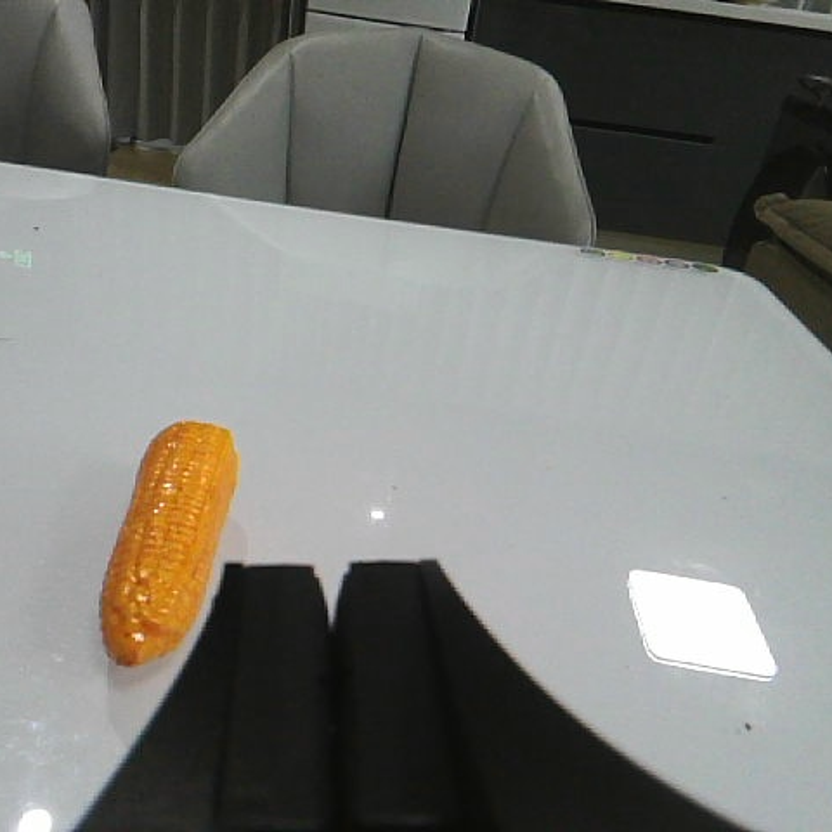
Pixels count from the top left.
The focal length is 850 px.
the corn - width = 3.8 cm
the corn depth estimate = 32.0 cm
